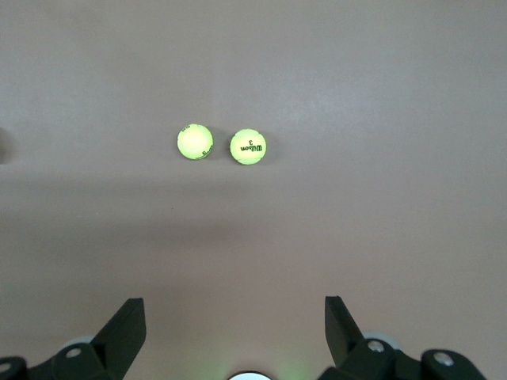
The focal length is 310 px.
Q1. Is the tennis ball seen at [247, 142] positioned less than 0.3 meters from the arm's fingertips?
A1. No

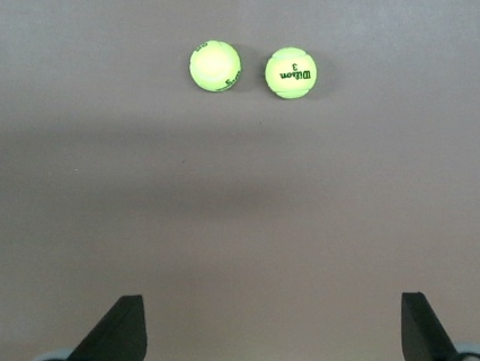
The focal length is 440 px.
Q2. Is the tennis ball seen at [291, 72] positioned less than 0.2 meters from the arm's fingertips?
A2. No

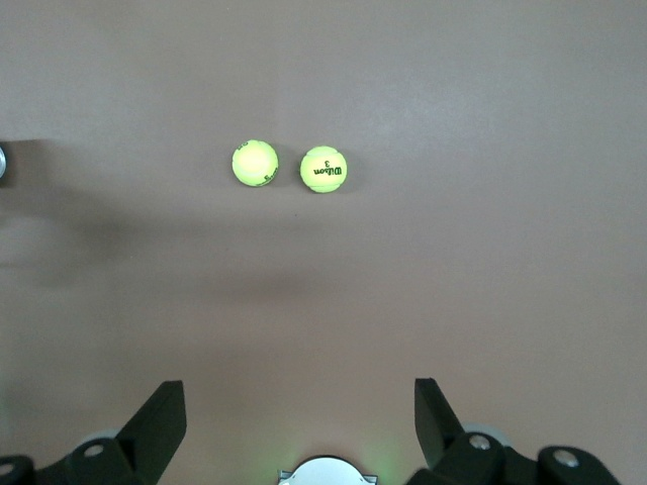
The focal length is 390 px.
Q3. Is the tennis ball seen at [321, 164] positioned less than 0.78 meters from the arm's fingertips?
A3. Yes

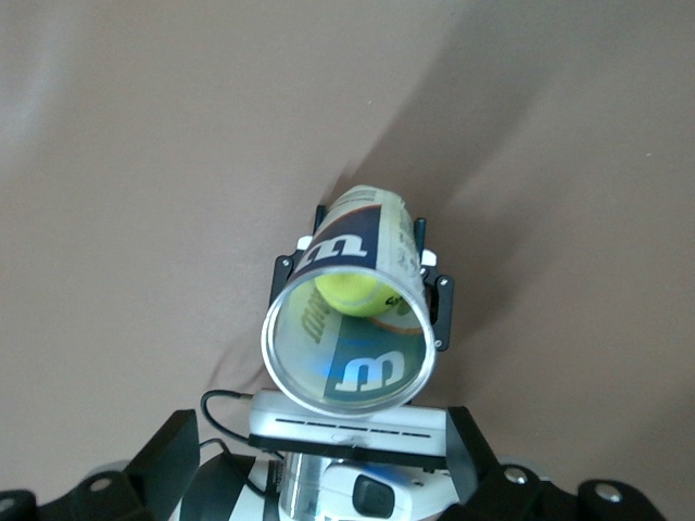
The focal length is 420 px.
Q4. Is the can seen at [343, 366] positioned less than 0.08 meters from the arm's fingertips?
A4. Yes

